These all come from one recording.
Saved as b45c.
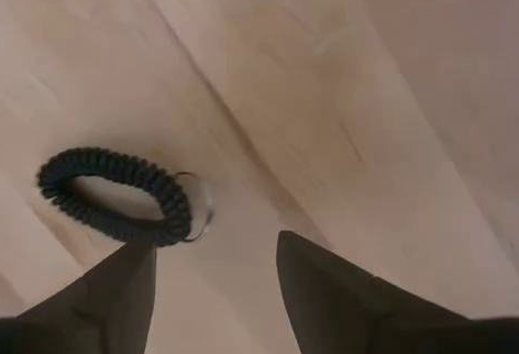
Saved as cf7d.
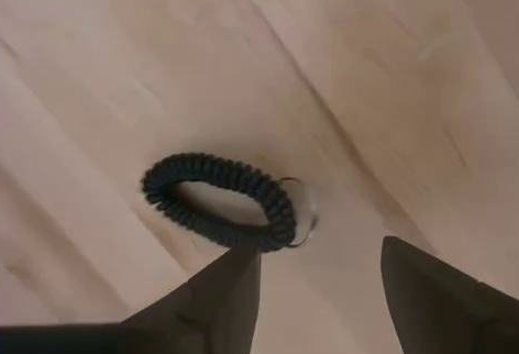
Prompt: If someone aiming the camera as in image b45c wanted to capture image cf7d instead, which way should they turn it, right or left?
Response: Left.

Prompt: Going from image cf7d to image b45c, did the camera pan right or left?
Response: Right.

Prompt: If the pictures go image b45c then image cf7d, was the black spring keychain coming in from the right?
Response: No.

